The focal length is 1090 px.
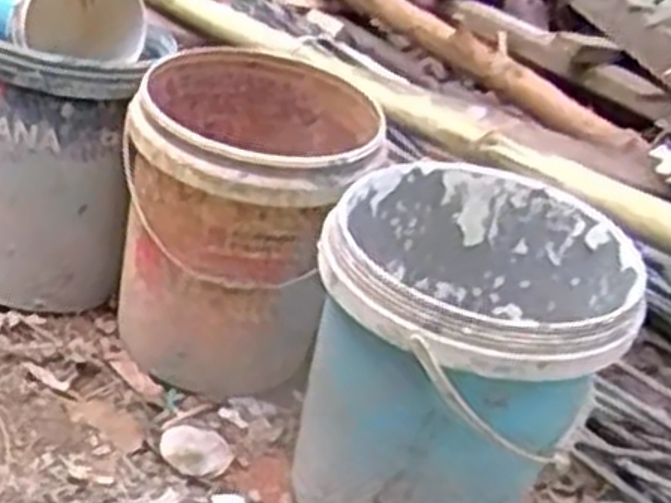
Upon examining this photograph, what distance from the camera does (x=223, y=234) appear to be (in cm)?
128.0

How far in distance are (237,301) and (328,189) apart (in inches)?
6.97

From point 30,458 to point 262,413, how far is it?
321 millimetres

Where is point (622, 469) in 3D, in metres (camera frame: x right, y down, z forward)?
(0.355, 0.281, 1.479)

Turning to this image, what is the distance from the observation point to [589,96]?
90.06 inches

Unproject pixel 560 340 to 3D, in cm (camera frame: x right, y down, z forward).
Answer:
(20.3, 8.6, 108.2)

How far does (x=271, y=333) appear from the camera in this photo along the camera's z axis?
1.44 meters

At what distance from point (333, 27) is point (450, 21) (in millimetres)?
236

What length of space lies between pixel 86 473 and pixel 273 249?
0.35 m

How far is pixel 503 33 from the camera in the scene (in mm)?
2364

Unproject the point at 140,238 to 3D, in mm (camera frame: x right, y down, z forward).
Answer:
(-248, -18, 1376)

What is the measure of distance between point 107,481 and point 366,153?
49.4 centimetres

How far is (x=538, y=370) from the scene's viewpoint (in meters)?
1.08

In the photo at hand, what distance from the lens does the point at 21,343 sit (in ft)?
4.70

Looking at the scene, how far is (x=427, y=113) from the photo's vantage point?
1.89 meters

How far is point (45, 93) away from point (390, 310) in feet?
1.89

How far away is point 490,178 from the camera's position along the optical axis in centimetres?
129.7

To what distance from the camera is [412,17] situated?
96.23 inches
